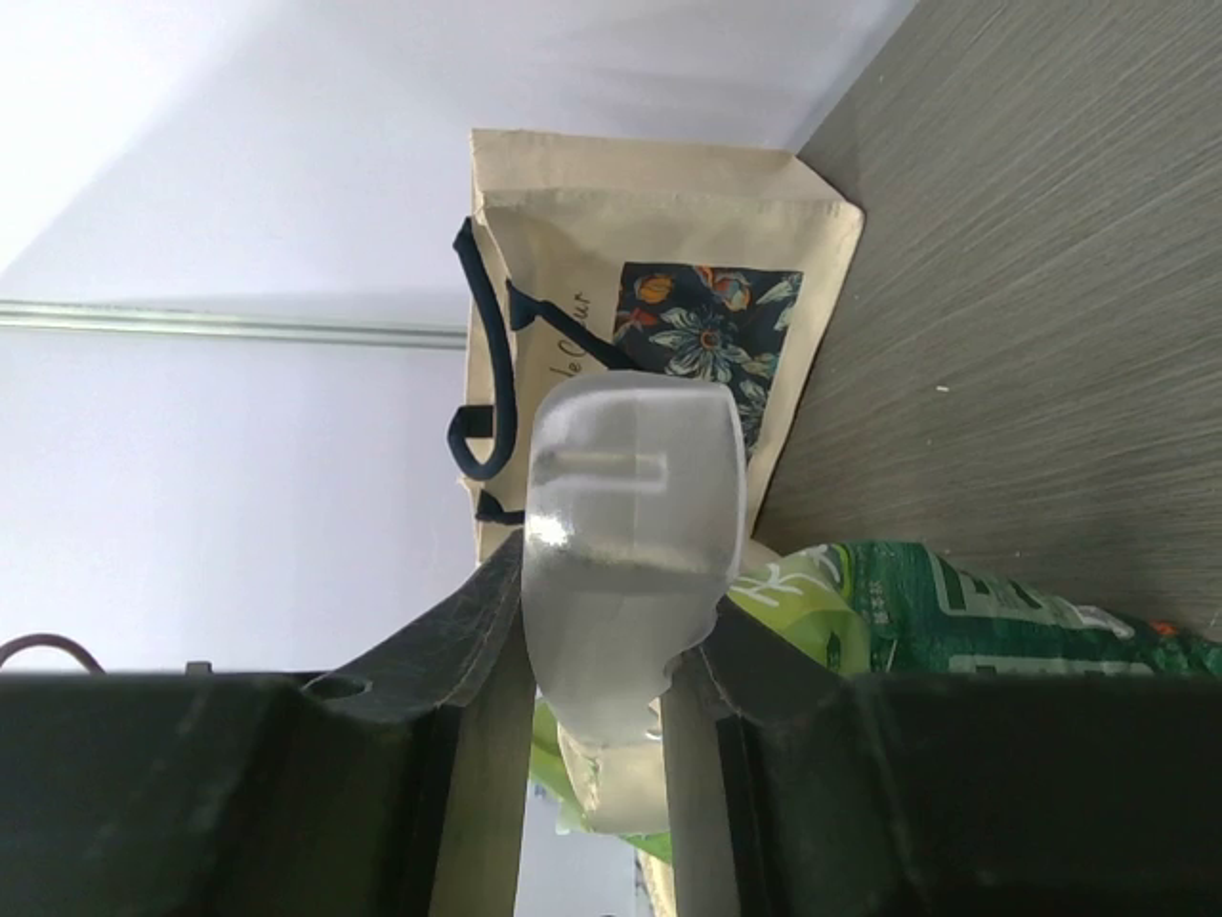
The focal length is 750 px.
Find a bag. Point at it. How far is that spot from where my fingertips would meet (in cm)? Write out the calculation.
Where the fingertips would meet: at (599, 548), depth ≈ 14.9 cm
Bag: at (680, 258), depth ≈ 53.0 cm
Forward = object depth - fingertip depth = 53.0 - 14.9 = 38.1 cm
Right of the fingertips ≈ 5.0 cm
Down from the fingertips ≈ -15.9 cm
Straight-line distance = √(forward² + right² + down²) = √(38.1² + 5.0² + (-15.9)²) = 41.6 cm
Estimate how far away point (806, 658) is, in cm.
8.2
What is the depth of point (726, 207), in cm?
50.4
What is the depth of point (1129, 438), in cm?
30.5
